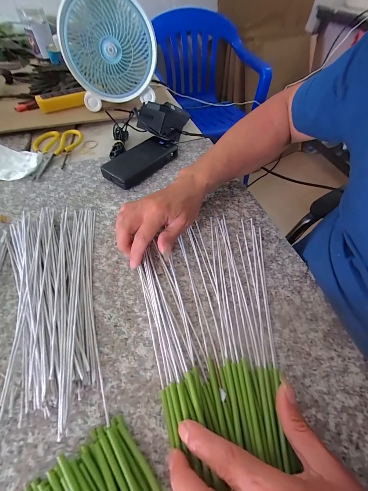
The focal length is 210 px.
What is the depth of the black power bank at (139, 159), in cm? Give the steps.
Edges: (109, 181), (175, 143)
Real size ≈ 15.2 cm
Size in the image = √((175 - 109)² + (181 - 143)²) = 76 px
Depth = focal length · real size / size in the image = 210 · 15.2 / 76 = 42.0 cm
